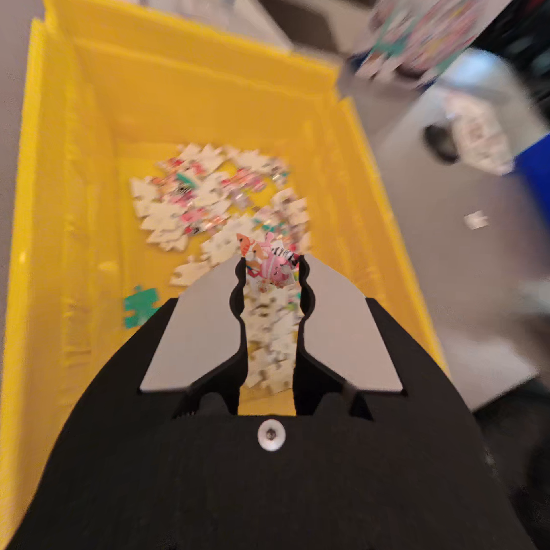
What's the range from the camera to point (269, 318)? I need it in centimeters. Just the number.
21.7

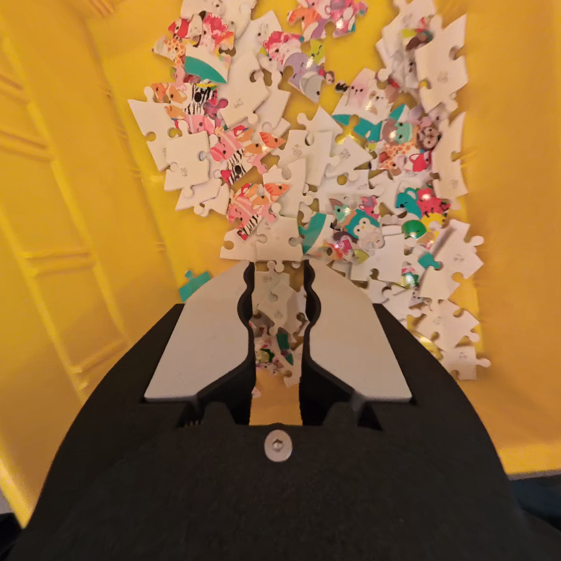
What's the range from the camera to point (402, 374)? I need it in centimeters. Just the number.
6.7

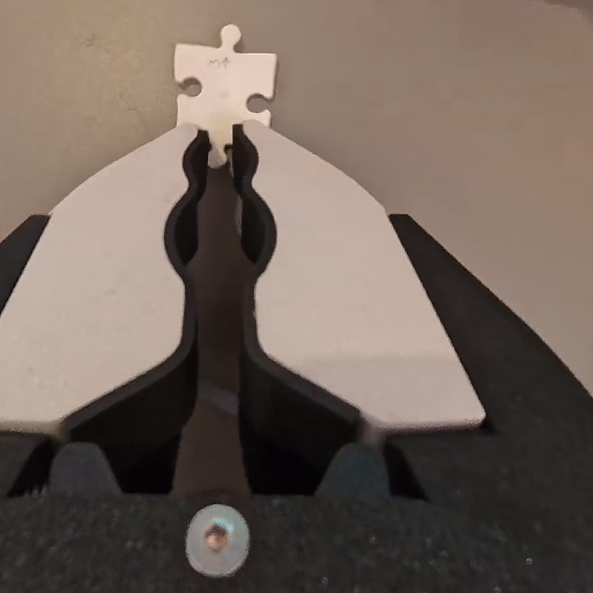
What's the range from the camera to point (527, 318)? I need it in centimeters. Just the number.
15.4

